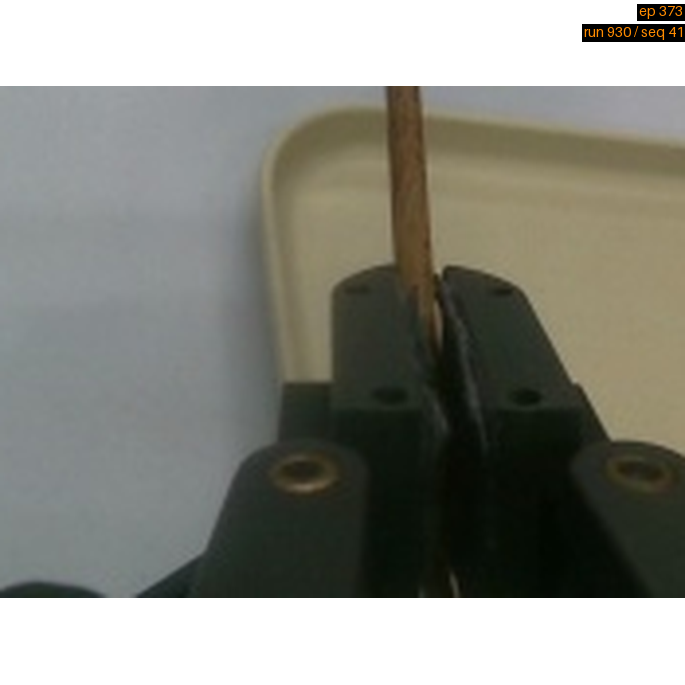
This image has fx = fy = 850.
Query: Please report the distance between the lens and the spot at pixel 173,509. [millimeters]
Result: 151 millimetres
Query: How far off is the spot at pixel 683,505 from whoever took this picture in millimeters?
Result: 69 millimetres
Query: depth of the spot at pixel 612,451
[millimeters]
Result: 76 millimetres
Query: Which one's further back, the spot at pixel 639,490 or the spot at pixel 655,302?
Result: The spot at pixel 655,302
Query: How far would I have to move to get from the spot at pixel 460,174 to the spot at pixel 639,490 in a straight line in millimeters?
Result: 158 millimetres
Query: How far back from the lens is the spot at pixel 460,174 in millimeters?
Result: 218 millimetres
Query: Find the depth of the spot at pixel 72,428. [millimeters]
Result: 155 millimetres
